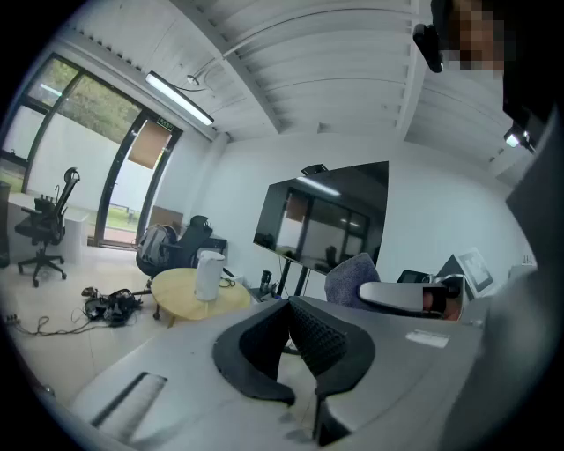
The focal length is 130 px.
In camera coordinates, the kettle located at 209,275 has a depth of 1.9 feet.
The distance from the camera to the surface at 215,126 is 7.0 feet.
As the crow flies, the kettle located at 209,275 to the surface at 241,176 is 5.9 feet.
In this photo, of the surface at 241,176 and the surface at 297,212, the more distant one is the surface at 241,176.
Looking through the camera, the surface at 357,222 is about 2.1 feet away.
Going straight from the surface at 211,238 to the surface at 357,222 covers 5.6 feet.
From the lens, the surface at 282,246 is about 3.5 feet away.
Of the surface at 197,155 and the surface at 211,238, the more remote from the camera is the surface at 197,155.
